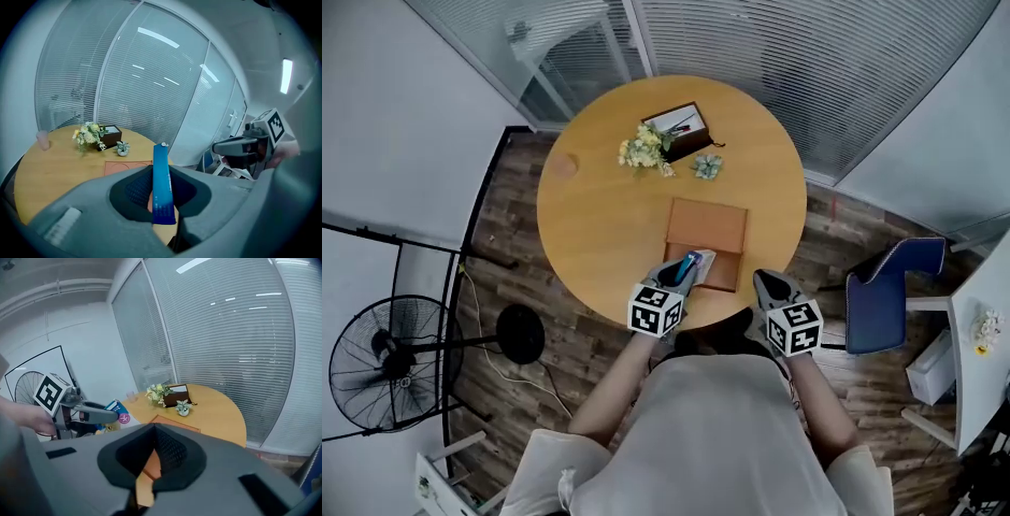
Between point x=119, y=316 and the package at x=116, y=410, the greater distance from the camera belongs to point x=119, y=316.
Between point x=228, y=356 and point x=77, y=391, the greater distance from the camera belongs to point x=228, y=356.
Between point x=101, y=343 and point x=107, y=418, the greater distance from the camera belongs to point x=101, y=343.
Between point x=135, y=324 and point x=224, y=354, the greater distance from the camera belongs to point x=135, y=324.
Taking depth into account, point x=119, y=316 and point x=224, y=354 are 69.2 inches apart.
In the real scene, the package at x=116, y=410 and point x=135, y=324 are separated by 53.4 inches, point to point.
